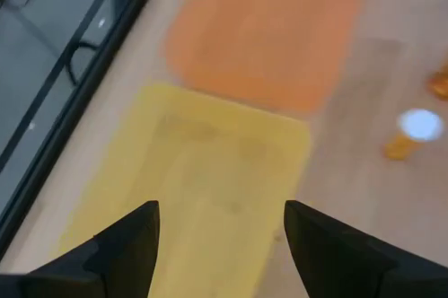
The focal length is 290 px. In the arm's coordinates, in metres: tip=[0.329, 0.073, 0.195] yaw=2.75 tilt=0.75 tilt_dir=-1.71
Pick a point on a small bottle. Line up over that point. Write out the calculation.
Small bottle: pixel (421, 125)
Where the gripper would land: (254, 253)
Offset right in the image ≈ 0.144 m
Offset up in the image ≈ 0.091 m
Image right, in the arm's axes = (cos(yaw), sin(yaw)) = (cos(2.75), sin(2.75)) = (-0.924, 0.382)
Image up, in the arm's axes = (-sin(yaw), cos(yaw)) = (-0.382, -0.924)
Move = offset right × image right + offset up × image up = 0.144 × (-0.924, 0.382) + 0.091 × (-0.382, -0.924) = (-0.168, -0.029) m
New position = tip + move = (0.329, 0.073) + (-0.168, -0.029) = (0.161, 0.044) m
Distance to move = √((-0.168)² + (-0.029)²) = 0.170 m
Lined up already (within 0.02 m)? 0.170 ≥ 0.02, so no
